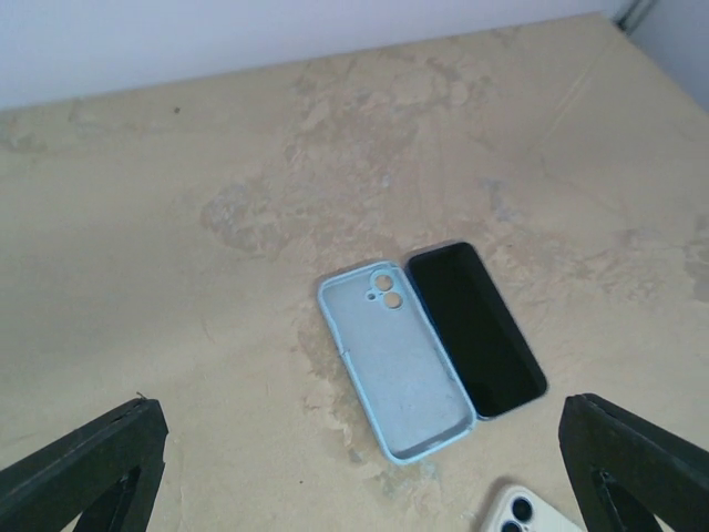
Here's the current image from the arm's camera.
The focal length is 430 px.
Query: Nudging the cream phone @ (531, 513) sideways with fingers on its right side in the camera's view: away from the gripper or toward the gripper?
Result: Toward the gripper.
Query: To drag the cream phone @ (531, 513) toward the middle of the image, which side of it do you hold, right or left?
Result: Left.
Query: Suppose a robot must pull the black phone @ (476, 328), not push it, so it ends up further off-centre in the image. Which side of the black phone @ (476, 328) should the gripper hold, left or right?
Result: Right.
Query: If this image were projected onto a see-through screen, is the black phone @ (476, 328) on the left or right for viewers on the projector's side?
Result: Right.
